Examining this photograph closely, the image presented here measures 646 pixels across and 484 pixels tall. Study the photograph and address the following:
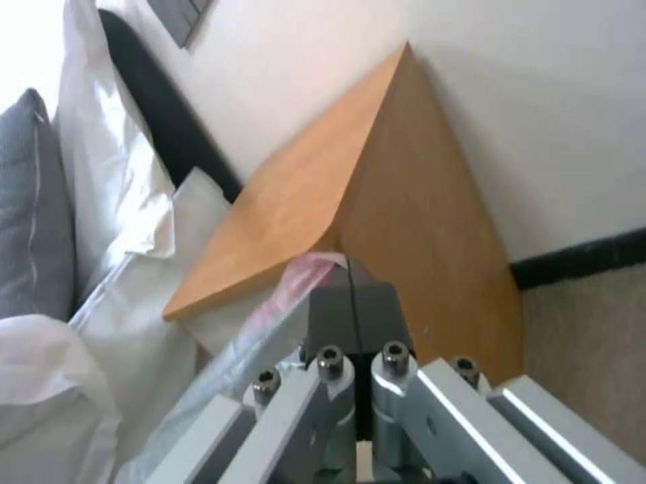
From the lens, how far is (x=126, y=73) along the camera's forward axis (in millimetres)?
696

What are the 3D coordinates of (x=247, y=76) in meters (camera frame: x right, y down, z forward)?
(-0.150, -0.249, 0.651)

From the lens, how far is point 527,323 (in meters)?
0.614

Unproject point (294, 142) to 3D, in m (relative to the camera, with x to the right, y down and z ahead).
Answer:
(-0.055, -0.145, 0.629)

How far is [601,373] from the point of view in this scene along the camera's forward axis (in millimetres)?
493

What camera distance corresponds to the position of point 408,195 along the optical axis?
39.8 cm

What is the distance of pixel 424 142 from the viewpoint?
458 mm

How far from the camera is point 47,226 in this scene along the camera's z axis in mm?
602

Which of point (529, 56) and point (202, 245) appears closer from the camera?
point (529, 56)

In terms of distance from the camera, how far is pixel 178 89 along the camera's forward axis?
73.7cm

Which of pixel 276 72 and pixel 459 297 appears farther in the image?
pixel 276 72

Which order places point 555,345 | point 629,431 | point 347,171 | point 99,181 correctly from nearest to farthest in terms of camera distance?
point 347,171 → point 629,431 → point 555,345 → point 99,181

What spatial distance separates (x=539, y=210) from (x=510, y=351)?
0.627 ft

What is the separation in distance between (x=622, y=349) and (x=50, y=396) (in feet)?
2.585

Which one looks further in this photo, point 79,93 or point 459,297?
point 79,93

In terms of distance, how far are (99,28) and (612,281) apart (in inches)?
39.69

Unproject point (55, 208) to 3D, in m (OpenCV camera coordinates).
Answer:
(-0.510, -0.051, 0.620)

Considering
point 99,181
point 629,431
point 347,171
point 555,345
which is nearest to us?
point 347,171

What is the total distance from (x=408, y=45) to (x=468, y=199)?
0.688 ft

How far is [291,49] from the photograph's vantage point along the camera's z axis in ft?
1.922

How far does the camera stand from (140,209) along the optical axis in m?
0.656

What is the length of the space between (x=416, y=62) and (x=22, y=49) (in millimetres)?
830

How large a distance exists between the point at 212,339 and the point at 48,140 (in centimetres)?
43.4
